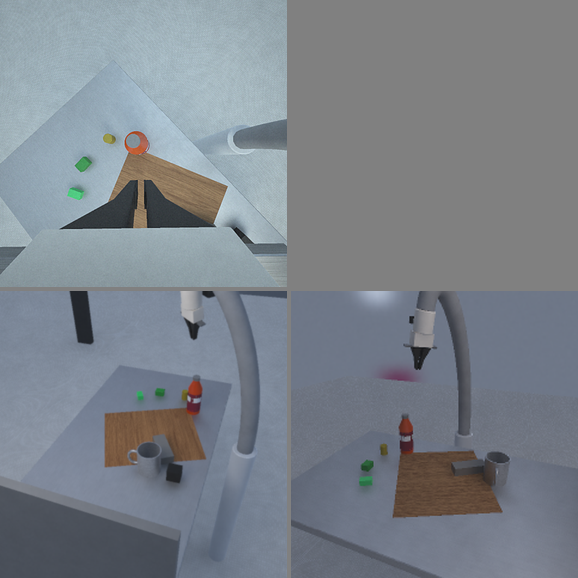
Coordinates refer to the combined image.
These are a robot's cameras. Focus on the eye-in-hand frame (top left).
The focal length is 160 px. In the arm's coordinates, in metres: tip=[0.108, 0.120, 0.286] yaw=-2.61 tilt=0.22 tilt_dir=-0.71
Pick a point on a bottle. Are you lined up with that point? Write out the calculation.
Bottle: at (136, 142)
Where the gripper would land: (151, 163)
Offset right in the picture ~ -0.028 m
Offset up in the picture ~ 0.056 m
Picture right, in the arm's axes = (cos(yaw), sin(yaw)) = (cos(-2.61), sin(-2.61)) = (-0.862, -0.507)
Picture up, in the arm's axes = (-sin(yaw), cos(yaw)) = (0.507, -0.862)
Move = offset right * picture right + offset up * picture up = -0.028 * (-0.862, -0.507) + 0.056 * (0.507, -0.862) = (0.053, -0.034) m
New position = tip + move = (0.108, 0.120) + (0.053, -0.034) = (0.161, 0.086) m
Length of the move = sqrt(0.053**2 + (-0.034)**2) = 0.063 m
Lined up (within 0.02 m)? 0.063 >= 0.02, so no
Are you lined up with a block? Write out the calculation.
Block: at (83, 164)
Where the gripper would land: (151, 163)
Offset right in the picture ~ -0.214 m
Offset up in the picture ~ 0.002 m
Picture right, in the arm's axes = (cos(yaw), sin(yaw)) = (cos(-2.61), sin(-2.61)) = (-0.862, -0.507)
Picture up, in the arm's axes = (-sin(yaw), cos(yaw)) = (0.507, -0.862)
Move = offset right * picture right + offset up * picture up = -0.214 * (-0.862, -0.507) + 0.002 * (0.507, -0.862) = (0.185, 0.107) m
New position = tip + move = (0.108, 0.120) + (0.185, 0.107) = (0.293, 0.227) m
Length of the move = sqrt(0.185**2 + 0.107**2) = 0.214 m
Lined up (within 0.02 m)? 0.214 >= 0.02, so no
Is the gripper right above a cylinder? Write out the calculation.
Cylinder: at (109, 138)
Where the gripper would land: (151, 163)
Offset right in the picture ~ -0.125 m
Offset up in the picture ~ 0.077 m
Picture right, in the arm's axes = (cos(yaw), sin(yaw)) = (cos(-2.61), sin(-2.61)) = (-0.862, -0.507)
Picture up, in the arm's axes = (-sin(yaw), cos(yaw)) = (0.507, -0.862)
Move = offset right * picture right + offset up * picture up = -0.125 * (-0.862, -0.507) + 0.077 * (0.507, -0.862) = (0.147, -0.003) m
New position = tip + move = (0.108, 0.120) + (0.147, -0.003) = (0.255, 0.117) m
Length of the move = sqrt(0.147**2 + (-0.003)**2) = 0.147 m
Lined up (within 0.02 m)? 0.147 >= 0.02, so no
